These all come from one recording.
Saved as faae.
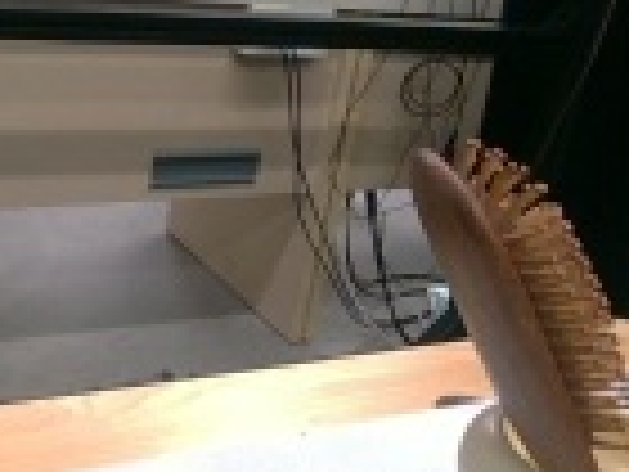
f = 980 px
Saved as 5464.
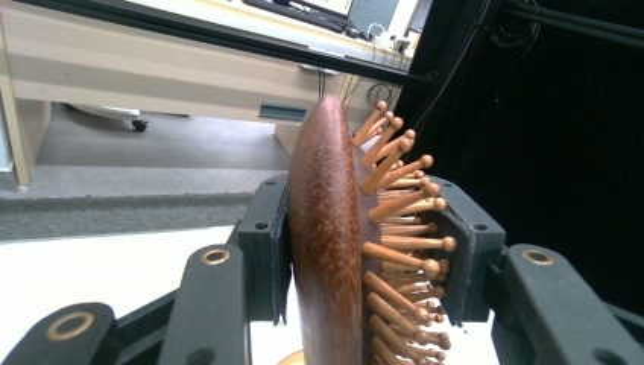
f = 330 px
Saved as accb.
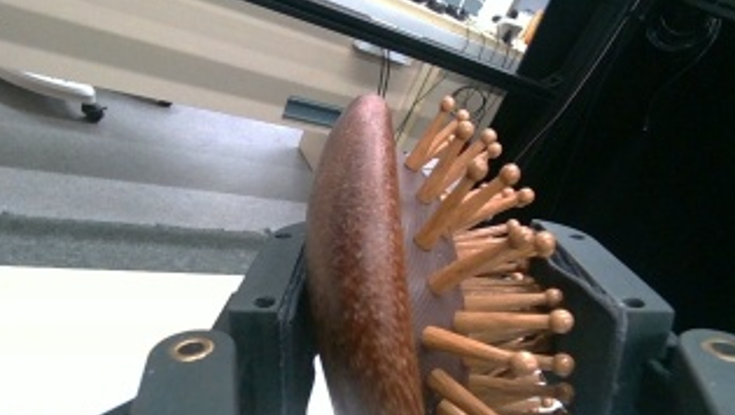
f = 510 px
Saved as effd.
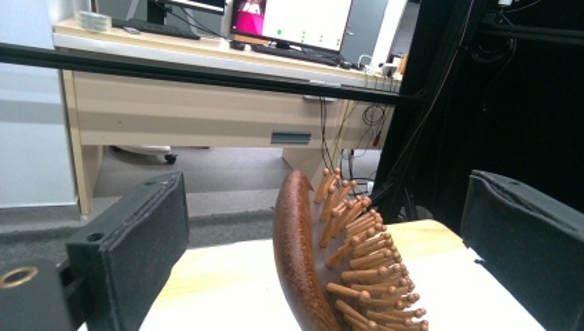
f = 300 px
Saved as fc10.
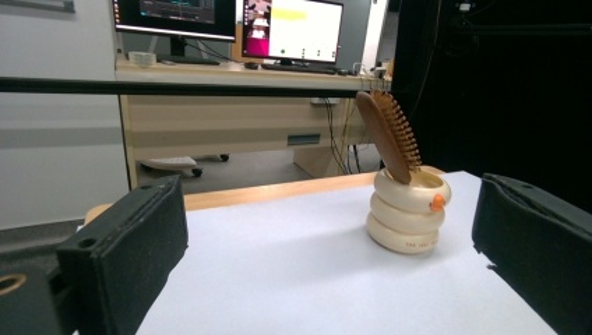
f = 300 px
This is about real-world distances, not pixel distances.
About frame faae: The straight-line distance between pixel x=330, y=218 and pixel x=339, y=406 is 1.28 m.
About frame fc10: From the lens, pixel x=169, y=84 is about 1.04 m away.
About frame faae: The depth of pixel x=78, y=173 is 1.58 m.
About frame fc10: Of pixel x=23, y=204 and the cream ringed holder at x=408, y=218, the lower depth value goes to the cream ringed holder at x=408, y=218.
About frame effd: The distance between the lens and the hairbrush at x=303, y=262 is 0.09 m.
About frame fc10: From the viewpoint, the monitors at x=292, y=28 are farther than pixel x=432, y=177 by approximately 1.37 m.
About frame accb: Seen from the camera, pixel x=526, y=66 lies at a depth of 1.26 m.
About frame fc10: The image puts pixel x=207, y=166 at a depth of 2.17 m.
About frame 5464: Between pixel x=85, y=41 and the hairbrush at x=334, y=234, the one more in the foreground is the hairbrush at x=334, y=234.
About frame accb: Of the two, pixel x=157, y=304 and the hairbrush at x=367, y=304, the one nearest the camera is the hairbrush at x=367, y=304.
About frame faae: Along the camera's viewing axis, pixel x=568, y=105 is 1.57 m out.
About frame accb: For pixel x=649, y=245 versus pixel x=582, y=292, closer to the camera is pixel x=582, y=292.
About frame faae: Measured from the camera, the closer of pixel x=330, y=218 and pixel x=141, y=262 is pixel x=330, y=218.
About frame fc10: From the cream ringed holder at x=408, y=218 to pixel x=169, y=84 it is 0.94 m.
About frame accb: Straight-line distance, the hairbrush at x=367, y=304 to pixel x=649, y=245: 1.37 m.
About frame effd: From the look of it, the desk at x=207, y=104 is 1.26 m from the camera.
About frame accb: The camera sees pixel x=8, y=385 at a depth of 0.24 m.
